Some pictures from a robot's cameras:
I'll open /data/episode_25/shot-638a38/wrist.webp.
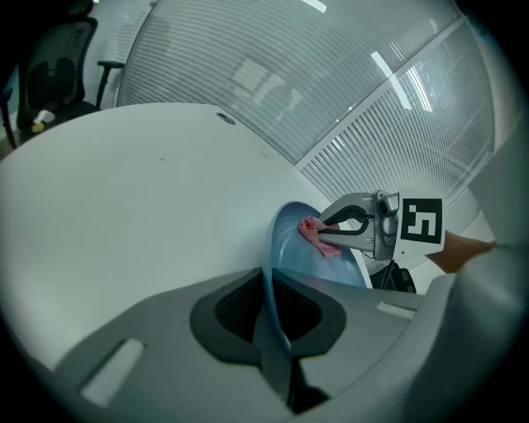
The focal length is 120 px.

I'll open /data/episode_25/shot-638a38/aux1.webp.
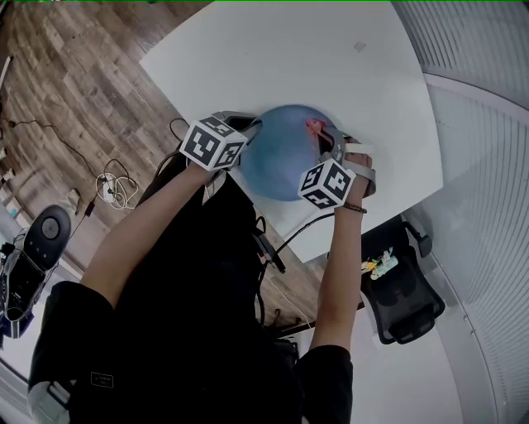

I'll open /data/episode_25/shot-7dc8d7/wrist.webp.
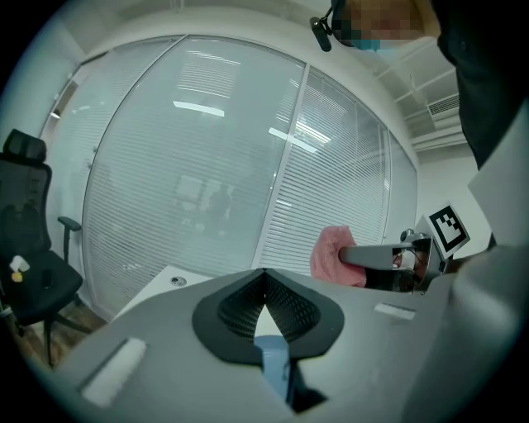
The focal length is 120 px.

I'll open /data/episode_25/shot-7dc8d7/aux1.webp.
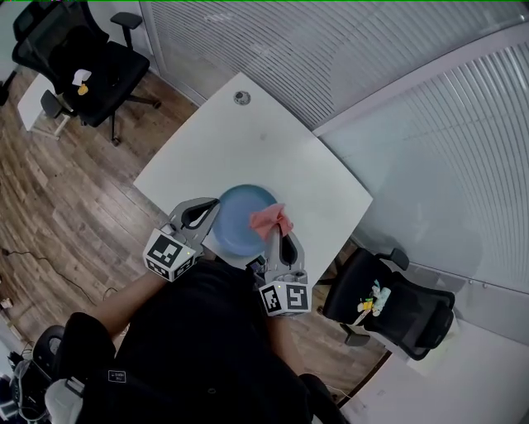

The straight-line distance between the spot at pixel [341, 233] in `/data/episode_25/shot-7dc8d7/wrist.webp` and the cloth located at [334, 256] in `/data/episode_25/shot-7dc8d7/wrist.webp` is 3.6 cm.
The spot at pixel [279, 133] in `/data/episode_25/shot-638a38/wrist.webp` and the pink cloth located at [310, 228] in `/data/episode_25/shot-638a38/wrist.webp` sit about 42.0 cm from each other.
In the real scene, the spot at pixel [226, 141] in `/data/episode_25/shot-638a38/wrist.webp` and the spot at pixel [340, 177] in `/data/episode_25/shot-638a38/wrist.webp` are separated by 50.2 cm, point to point.
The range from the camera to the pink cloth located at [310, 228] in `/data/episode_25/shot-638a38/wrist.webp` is 18.2 cm.
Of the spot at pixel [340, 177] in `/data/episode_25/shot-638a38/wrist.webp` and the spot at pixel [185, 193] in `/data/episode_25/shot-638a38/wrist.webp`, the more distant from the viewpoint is the spot at pixel [340, 177] in `/data/episode_25/shot-638a38/wrist.webp`.
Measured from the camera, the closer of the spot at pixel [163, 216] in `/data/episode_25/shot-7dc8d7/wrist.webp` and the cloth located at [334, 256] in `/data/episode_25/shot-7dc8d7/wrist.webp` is the cloth located at [334, 256] in `/data/episode_25/shot-7dc8d7/wrist.webp`.
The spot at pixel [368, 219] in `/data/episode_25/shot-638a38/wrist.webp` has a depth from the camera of 15.7 cm.
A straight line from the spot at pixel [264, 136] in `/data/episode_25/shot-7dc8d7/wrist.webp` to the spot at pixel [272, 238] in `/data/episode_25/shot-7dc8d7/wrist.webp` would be 53.5 cm long.
